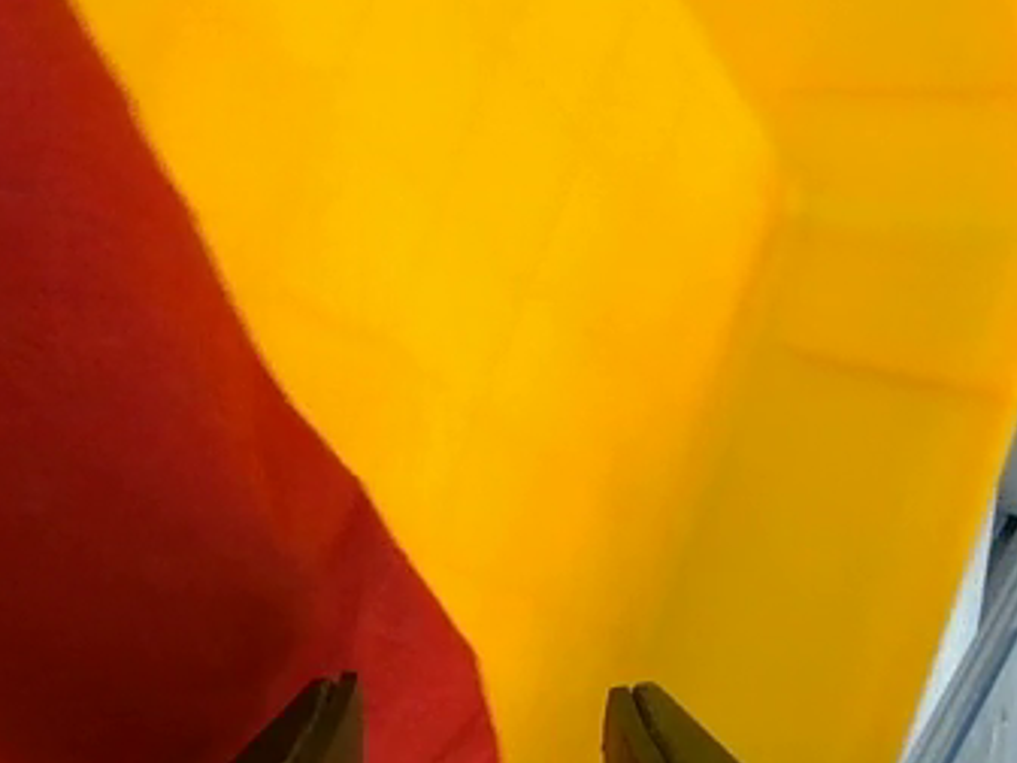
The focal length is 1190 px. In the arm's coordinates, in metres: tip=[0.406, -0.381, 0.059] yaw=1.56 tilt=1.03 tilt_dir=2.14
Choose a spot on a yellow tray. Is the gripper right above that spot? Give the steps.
Yellow tray: pixel (628, 161)
Where the gripper would land: (379, 664)
Gap right in the image ≈ 0.084 m
Gap up in the image ≈ 0.059 m
Image right, in the arm's axes = (cos(yaw), sin(yaw)) = (cos(1.56), sin(1.56)) = (0.011, 1.000)
Image up, in the arm's axes = (-sin(yaw), cos(yaw)) = (-1.000, 0.011)
Move = gap right × image right + gap up × image up = 0.084 × (0.011, 1.000) + 0.059 × (-1.000, 0.011) = (-0.058, 0.085) m
Goal = tip + move = (0.406, -0.381) + (-0.058, 0.085) = (0.348, -0.296) m
Distance to move = √((-0.058)² + 0.085²) = 0.103 m
Lined up (within 0.02 m)? 0.103 ≥ 0.02, so no
